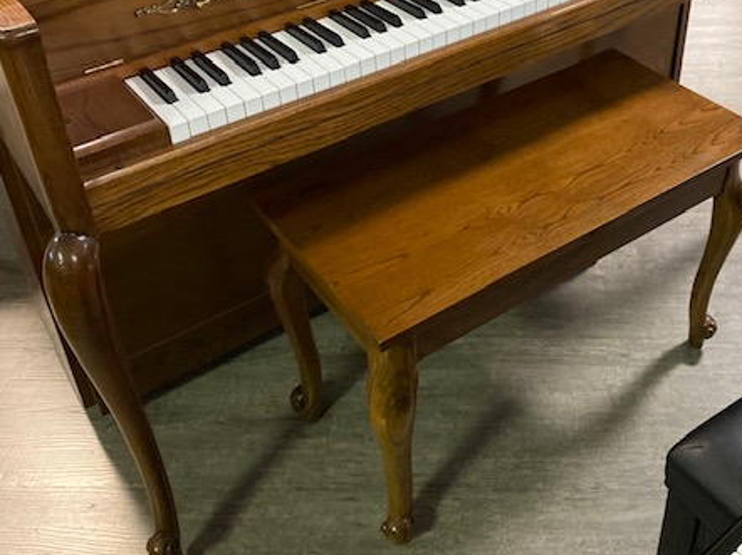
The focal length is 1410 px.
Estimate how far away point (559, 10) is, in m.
2.267
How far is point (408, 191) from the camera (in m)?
2.211
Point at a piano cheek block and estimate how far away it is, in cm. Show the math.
Pixel: (108, 124)
Endpoints: (59, 88), (148, 153)
Size in the image = sqrt((148 - 59)^2 + (153 - 88)^2) = 110 px
Real size ≈ 14.9 cm
Depth = focal length * real size / size in the image = 1410 * 14.9 / 110 = 191.0 cm
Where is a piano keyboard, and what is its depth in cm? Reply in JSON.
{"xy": [444, 9], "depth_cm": 219.7}
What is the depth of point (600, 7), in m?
2.324
